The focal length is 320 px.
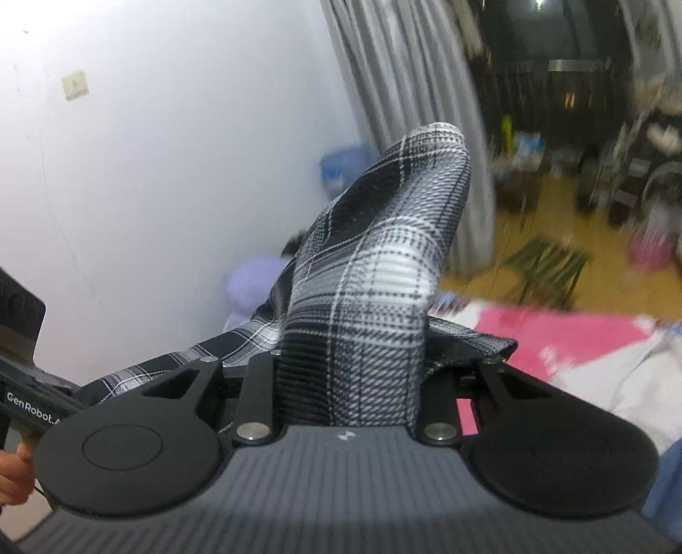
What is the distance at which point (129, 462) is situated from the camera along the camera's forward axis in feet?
0.131

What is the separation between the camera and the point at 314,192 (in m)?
1.556

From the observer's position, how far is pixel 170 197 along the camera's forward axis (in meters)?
1.056

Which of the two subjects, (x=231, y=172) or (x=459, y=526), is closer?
(x=459, y=526)

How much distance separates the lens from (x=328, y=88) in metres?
1.482

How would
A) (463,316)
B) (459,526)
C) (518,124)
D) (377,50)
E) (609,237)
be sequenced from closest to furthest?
(459,526)
(463,316)
(377,50)
(609,237)
(518,124)

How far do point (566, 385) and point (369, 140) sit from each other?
4.568 ft

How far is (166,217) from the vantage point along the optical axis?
1.058 meters

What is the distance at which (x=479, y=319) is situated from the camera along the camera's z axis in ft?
2.037

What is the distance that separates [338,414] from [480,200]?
1.492 meters

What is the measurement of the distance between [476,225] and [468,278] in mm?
322

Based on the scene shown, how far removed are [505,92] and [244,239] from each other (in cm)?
240.8

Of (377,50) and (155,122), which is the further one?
(377,50)

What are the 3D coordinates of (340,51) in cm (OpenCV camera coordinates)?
(-3.4, -108.6, 131.8)

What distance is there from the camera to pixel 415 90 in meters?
1.208

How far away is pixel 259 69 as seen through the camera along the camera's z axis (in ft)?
3.871

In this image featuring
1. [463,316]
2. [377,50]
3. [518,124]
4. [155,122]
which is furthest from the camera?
[518,124]

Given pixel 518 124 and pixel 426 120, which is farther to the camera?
pixel 518 124

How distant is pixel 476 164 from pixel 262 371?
141.1 cm

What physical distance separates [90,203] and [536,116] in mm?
2985

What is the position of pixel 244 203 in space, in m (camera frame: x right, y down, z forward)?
(-0.440, -0.283, 1.301)

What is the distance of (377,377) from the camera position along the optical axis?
7.1cm

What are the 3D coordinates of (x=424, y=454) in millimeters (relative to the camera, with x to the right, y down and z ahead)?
(15, 35, 52)
